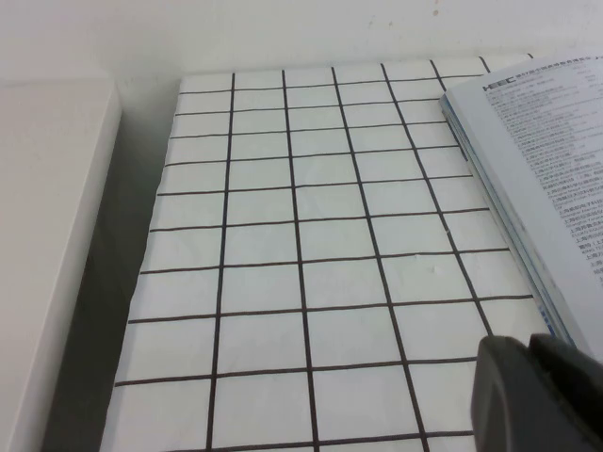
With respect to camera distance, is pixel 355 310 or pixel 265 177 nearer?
pixel 355 310

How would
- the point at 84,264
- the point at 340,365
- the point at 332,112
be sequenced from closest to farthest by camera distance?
the point at 340,365 → the point at 84,264 → the point at 332,112

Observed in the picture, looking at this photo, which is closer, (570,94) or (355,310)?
(355,310)

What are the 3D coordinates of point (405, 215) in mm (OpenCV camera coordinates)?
(69, -9, 382)

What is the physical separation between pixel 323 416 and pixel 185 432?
0.065 metres

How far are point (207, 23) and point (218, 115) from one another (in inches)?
3.77

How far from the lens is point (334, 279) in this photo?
1.108 feet

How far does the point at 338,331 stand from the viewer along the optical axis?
0.307 meters

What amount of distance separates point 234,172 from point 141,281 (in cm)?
12.2

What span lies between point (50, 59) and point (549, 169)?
0.449 metres

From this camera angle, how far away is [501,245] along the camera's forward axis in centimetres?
35.5

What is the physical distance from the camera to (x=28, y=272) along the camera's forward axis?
1.165 ft

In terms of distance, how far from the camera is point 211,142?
465mm

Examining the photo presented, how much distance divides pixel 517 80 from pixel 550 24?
0.135 m

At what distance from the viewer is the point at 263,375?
0.943 feet

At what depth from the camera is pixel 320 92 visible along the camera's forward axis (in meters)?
0.522

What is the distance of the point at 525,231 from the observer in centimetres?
36.0

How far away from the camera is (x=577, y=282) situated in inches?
12.88

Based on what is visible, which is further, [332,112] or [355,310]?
[332,112]

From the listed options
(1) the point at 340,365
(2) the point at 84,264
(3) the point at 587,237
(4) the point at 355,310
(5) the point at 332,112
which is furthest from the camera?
(5) the point at 332,112

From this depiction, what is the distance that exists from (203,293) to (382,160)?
18.0 cm

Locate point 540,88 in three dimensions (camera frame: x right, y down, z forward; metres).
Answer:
(0.184, -0.109, 0.442)

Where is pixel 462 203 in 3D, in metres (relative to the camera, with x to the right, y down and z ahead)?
(0.109, -0.017, 0.387)
